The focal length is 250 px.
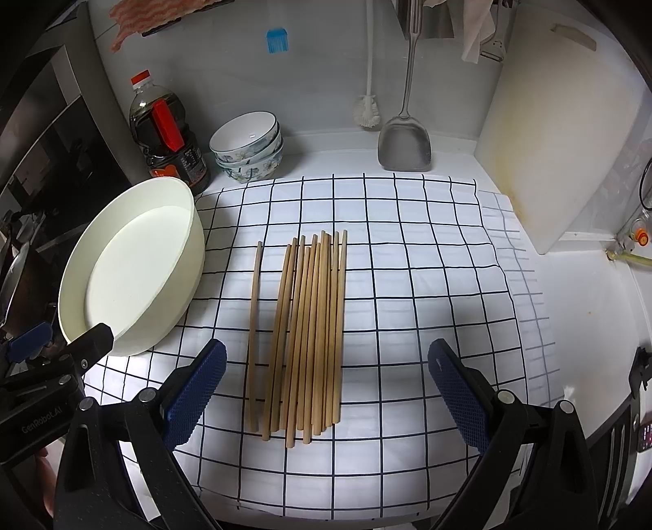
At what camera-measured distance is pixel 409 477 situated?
0.179 metres

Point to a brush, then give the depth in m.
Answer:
(366, 114), 0.371 m

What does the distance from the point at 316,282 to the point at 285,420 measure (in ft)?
0.524

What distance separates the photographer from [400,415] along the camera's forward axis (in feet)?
0.715

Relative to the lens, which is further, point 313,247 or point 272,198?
point 272,198

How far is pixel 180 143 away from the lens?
1.022 ft

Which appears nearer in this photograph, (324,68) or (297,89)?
(324,68)

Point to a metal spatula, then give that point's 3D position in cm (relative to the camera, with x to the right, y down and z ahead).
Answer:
(403, 138), at (12.2, -22.2, 34.3)

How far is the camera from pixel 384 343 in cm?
25.9

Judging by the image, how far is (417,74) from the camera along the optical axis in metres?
0.307

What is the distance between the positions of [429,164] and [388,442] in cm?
45.4

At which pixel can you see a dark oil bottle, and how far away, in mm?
(167, 134), 283 mm

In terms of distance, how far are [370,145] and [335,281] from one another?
0.304 m

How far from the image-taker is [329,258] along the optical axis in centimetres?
31.2

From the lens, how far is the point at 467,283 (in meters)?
0.285

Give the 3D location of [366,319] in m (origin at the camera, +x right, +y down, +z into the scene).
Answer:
(0.044, 0.045, 0.274)

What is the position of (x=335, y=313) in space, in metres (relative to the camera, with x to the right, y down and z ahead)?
(0.009, 0.039, 0.275)

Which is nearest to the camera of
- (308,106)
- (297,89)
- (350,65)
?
(350,65)

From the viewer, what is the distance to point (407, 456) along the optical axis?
0.192m

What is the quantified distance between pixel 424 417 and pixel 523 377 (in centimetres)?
13.9

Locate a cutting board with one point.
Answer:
(558, 122)

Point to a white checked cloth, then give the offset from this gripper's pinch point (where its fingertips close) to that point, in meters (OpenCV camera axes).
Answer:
(407,285), offset (0.095, -0.027, 0.162)
